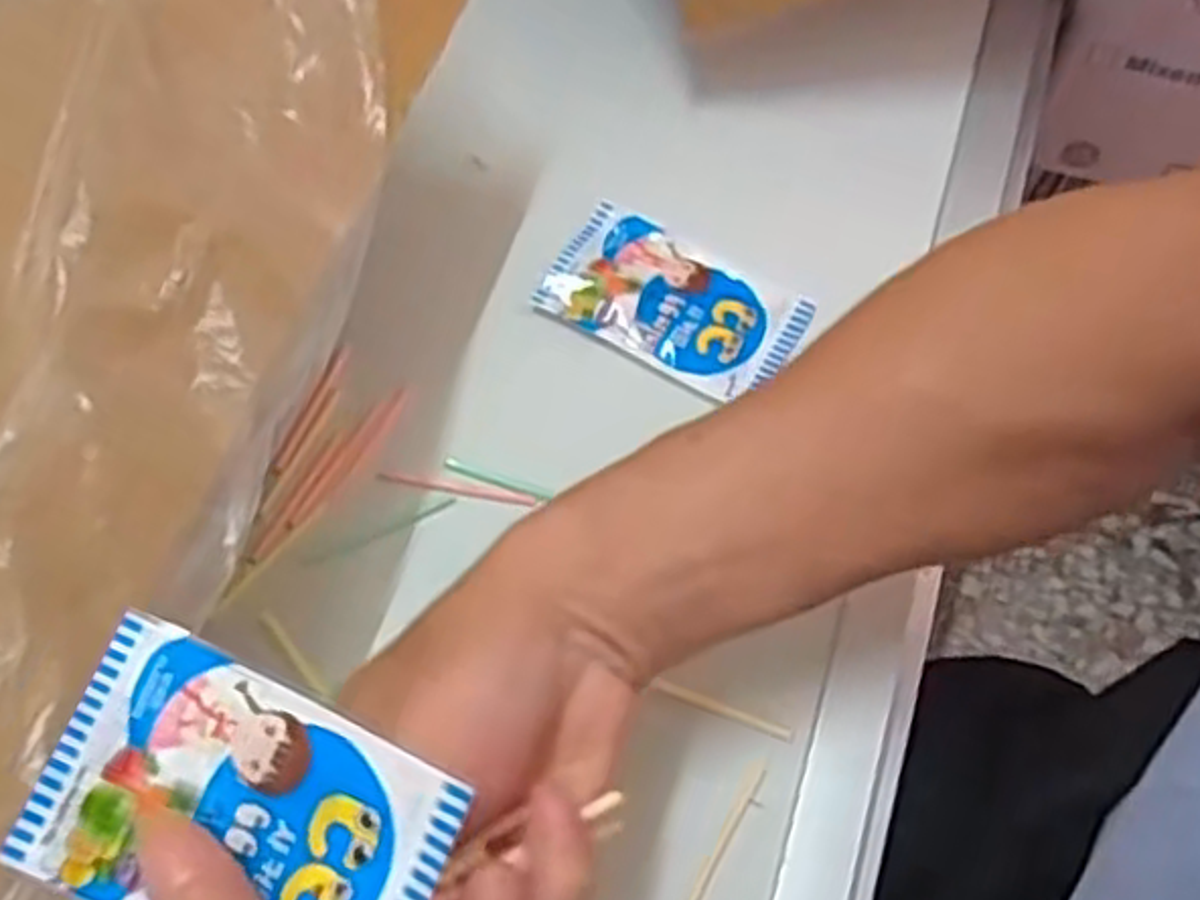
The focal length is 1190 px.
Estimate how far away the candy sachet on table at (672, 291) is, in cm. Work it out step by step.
Endpoints: (563, 248), (787, 363)
Real size ≈ 10.7 cm
Apparent size = √((787 − 563)² + (363 − 248)²) = 252 px
Depth = focal length × real size ÷ apparent size = 1190 × 10.7 ÷ 252 = 50.5 cm
